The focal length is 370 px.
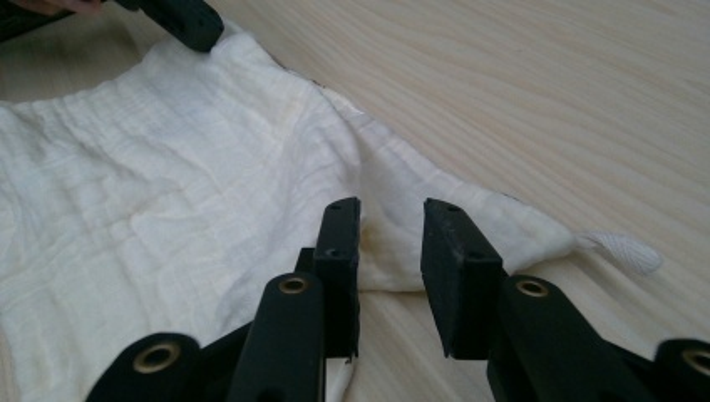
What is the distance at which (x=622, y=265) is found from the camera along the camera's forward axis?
0.479 feet

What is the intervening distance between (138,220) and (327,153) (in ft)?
0.340

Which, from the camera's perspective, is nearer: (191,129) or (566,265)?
(566,265)

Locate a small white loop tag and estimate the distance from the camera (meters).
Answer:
[625, 250], 0.148 meters

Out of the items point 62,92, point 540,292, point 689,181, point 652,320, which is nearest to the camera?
point 540,292

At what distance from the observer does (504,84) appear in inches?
8.27

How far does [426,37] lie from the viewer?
0.242 meters

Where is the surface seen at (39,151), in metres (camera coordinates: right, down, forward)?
(-0.191, -0.030, 0.218)

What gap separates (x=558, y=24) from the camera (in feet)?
0.775

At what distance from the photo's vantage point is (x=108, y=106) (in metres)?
0.237

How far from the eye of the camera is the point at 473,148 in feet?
0.613

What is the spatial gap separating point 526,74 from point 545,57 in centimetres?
2.0

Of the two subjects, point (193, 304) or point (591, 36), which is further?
point (591, 36)

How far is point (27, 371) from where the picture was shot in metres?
0.147

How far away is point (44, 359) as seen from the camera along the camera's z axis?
14.9 centimetres

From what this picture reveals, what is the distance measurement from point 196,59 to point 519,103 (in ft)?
0.674

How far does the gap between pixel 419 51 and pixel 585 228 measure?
5.75 inches

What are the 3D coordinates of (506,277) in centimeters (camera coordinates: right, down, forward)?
(3.0, 1.5, 7.2)
